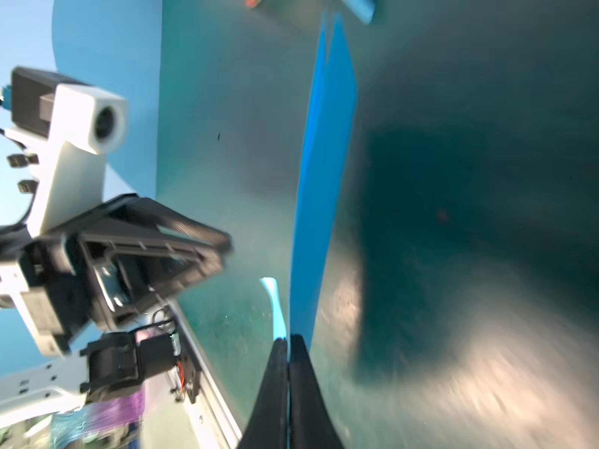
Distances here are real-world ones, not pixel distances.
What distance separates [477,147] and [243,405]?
0.345 metres

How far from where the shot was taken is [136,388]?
1.327 ft

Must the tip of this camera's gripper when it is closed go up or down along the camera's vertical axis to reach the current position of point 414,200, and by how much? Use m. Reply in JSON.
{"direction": "up", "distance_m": 0.059}

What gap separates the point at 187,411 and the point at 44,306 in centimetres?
42.7

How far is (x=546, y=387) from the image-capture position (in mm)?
121

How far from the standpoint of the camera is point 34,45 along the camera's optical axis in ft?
1.463

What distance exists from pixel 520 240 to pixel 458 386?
7.8cm

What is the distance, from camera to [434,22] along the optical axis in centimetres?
14.1

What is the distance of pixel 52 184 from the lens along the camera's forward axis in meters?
0.132

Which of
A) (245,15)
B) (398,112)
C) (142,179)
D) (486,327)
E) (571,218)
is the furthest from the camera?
(142,179)

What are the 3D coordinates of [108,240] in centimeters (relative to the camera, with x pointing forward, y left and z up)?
(14.3, 11.5, -0.9)

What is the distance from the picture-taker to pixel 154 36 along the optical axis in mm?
553

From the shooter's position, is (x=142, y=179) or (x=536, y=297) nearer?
(x=536, y=297)

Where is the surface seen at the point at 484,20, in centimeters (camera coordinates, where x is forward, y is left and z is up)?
(12.5, -9.0, 9.4)

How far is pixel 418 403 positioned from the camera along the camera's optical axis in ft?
0.527

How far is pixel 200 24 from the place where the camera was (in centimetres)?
37.3

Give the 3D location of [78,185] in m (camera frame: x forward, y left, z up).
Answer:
(0.148, 0.140, 0.023)

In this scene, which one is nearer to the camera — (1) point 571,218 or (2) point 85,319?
(1) point 571,218

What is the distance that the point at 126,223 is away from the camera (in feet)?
0.509

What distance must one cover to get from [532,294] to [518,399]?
4.7cm

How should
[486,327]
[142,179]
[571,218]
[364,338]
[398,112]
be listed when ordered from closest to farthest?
[571,218]
[486,327]
[398,112]
[364,338]
[142,179]

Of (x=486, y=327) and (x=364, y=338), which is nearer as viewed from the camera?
(x=486, y=327)

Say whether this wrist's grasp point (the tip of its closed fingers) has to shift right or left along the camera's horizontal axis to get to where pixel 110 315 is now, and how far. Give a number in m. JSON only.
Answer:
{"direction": "left", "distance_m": 0.112}

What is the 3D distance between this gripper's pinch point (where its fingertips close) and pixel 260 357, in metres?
0.210

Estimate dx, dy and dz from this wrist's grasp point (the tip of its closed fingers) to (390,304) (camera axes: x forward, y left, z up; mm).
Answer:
(73, -66, -3)

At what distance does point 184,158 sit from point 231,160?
187 mm

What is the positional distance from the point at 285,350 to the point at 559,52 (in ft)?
0.513
